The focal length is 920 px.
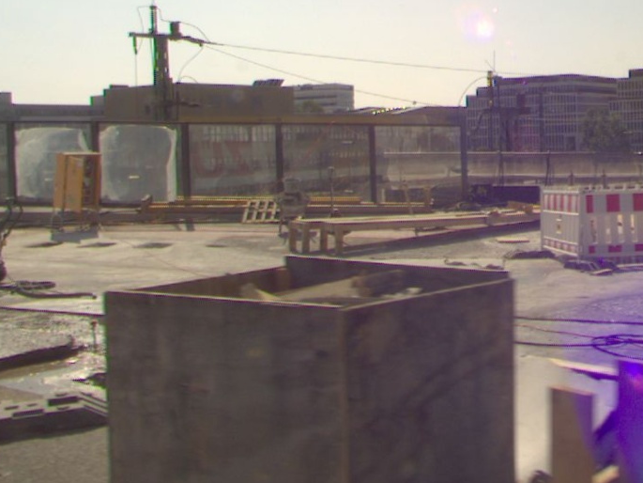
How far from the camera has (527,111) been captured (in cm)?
2654

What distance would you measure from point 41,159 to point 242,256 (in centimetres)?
823

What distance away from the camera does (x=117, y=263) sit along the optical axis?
14845 millimetres

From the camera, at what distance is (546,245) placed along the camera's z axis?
14582 mm

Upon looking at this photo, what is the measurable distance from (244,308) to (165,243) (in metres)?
7.97

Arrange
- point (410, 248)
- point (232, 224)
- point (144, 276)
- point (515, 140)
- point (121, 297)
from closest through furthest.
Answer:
point (121, 297) < point (144, 276) < point (410, 248) < point (232, 224) < point (515, 140)

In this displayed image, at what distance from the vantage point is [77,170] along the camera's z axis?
63.5ft

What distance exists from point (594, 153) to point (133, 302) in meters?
13.8

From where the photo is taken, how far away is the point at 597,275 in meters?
11.6

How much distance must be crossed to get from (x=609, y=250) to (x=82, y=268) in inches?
294

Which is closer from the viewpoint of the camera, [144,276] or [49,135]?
[144,276]

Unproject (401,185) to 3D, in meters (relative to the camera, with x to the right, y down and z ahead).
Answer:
(1.83, -1.21, 21.33)

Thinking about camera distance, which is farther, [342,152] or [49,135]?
[49,135]

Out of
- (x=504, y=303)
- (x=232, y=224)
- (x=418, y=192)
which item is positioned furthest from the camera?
(x=418, y=192)

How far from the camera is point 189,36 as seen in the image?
34.9 metres

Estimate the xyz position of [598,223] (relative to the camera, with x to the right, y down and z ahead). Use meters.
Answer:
(4.57, -0.24, 14.87)

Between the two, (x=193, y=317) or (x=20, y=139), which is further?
(x=20, y=139)

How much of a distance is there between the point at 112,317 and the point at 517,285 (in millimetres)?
4438

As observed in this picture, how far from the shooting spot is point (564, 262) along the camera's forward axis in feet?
45.1

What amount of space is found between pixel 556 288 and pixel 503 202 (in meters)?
10.9

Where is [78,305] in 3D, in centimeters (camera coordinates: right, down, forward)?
(-243, 60, 1065)

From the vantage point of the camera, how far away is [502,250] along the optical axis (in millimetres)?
15845

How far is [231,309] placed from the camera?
9982 mm
